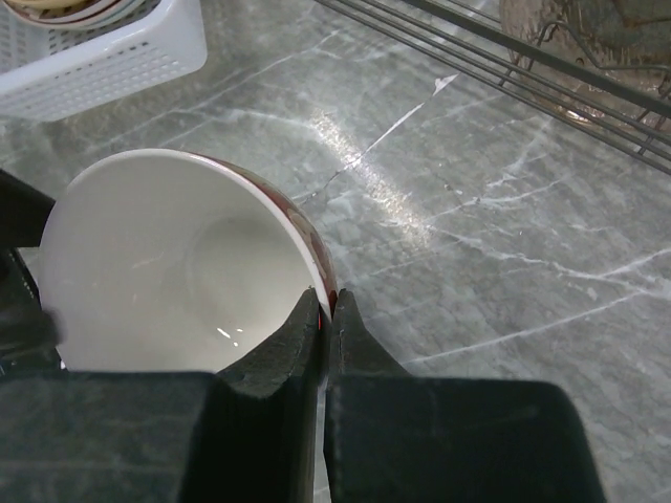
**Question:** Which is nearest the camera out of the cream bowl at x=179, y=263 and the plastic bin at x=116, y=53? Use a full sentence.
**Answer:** In the depth comparison of the cream bowl at x=179, y=263 and the plastic bin at x=116, y=53, the closer one is the cream bowl.

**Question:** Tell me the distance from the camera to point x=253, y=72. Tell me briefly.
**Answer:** Point x=253, y=72 appears at a camera distance of 38.6 centimetres.

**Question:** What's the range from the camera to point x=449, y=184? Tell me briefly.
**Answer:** In camera coordinates, point x=449, y=184 has a depth of 33.1 centimetres.

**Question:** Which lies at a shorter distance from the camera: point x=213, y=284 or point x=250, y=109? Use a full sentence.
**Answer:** When point x=213, y=284 and point x=250, y=109 are compared by distance to the camera, the closer is point x=213, y=284.

